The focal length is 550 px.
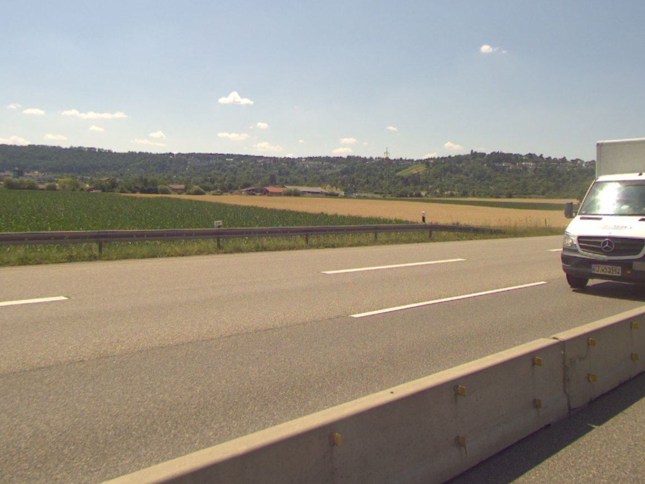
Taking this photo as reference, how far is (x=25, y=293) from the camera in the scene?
8921 mm

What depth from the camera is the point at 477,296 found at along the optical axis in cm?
974

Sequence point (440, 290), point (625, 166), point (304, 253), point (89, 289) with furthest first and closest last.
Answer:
1. point (304, 253)
2. point (625, 166)
3. point (440, 290)
4. point (89, 289)

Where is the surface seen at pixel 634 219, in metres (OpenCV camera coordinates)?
(5.62, -0.41, 10.57)

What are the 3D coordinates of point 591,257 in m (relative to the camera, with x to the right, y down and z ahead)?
(4.94, 0.26, 10.75)

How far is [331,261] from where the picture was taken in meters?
15.1

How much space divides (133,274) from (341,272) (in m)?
4.60

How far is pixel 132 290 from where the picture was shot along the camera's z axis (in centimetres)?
945

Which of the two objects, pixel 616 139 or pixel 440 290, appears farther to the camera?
pixel 616 139

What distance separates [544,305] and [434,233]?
17.5m

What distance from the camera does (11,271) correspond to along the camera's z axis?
11.6 m

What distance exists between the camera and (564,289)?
10813 millimetres

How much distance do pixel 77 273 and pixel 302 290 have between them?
202 inches

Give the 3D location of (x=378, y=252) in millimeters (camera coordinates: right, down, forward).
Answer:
(1758, 321, 18165)

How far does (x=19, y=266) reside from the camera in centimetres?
1253

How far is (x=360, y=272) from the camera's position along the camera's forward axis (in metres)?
12.8

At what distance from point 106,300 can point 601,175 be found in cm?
1004

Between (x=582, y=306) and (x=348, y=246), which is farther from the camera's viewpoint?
(x=348, y=246)

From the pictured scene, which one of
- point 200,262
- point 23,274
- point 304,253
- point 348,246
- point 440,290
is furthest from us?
point 348,246

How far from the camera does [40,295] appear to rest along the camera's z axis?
874 cm

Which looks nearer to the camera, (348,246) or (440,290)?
(440,290)

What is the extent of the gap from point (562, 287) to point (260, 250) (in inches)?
381

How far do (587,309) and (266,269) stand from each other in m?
6.90
